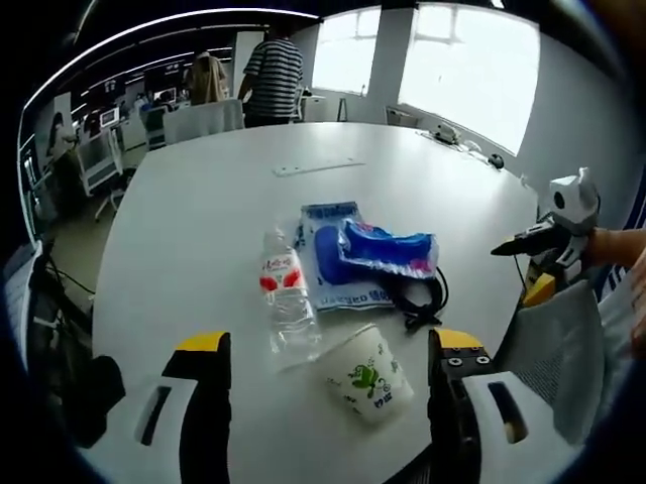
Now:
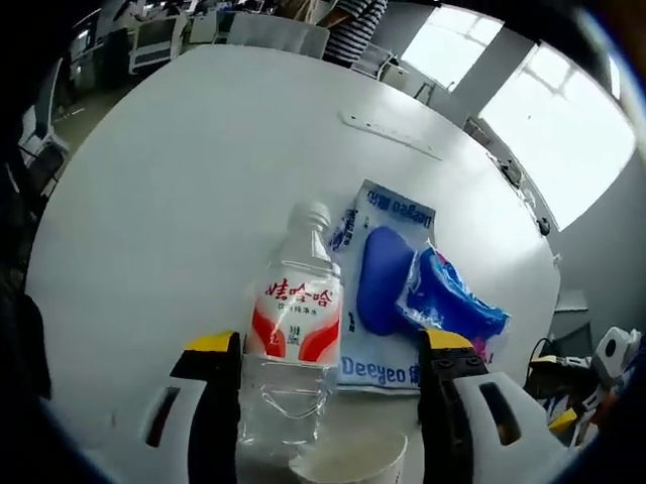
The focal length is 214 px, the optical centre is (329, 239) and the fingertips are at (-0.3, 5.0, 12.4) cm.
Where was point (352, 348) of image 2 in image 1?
[324, 292]
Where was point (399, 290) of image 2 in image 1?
[342, 254]
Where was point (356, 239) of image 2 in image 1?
[308, 240]
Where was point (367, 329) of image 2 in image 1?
[332, 282]
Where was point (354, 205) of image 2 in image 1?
[300, 223]
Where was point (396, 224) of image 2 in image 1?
[330, 222]
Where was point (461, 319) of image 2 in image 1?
[393, 252]
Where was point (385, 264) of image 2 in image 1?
[329, 245]
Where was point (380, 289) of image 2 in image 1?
[330, 258]
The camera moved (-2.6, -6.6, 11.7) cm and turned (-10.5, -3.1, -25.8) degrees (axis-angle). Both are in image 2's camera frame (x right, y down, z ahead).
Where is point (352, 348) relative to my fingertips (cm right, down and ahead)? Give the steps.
Match in image 1: (324, 292)
Lens distortion: too large to triangulate
Estimated depth ≈ 14.2 cm
Right of the camera ≈ 1.7 cm
Down from the camera ≈ 8.1 cm
From the fingertips = (right, down, depth) - fingertips = (1.7, 8.1, 14.2) - (-0.3, 5.0, 12.4) = (2.0, 3.1, 1.8) cm
If I closed now, would that point be between the fingertips? no
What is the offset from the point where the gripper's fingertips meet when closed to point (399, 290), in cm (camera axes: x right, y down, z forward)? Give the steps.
Match in image 1: (342, 254)
Lens distortion: small
With the camera's turn undone = (342, 254) rotated by (10.5, 3.1, 25.8) degrees = (354, 223)
Disparity in y = 223 - 290 = -67 px
Pixels from centre = 223 - 239 = -16 px
Depth = (focal length * move down - pixels from centre * move ahead) / disparity = (214 * (-6.6) - (-16) * 11.7) / (-67) = (-1412.4 - (-187.2)) / (-67) = -1225.2 / (-67) = 18.3 cm
Right of the camera ≈ 6.3 cm
Down from the camera ≈ 4.7 cm
From the fingertips = (right, down, depth) - fingertips = (6.3, 4.7, 18.3) - (-0.3, 5.0, 12.4) = (6.6, -0.3, 5.9) cm
If I closed now, would that point be between the fingertips? no
